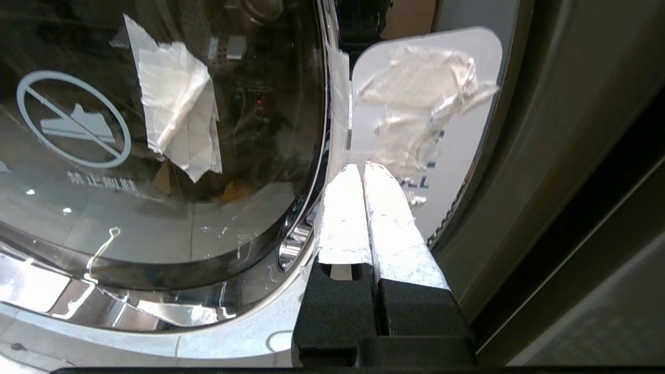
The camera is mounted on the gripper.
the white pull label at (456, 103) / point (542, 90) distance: 4.0 cm
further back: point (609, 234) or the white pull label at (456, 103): Point (609, 234)
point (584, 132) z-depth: 17.6 cm
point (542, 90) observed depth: 15.3 cm
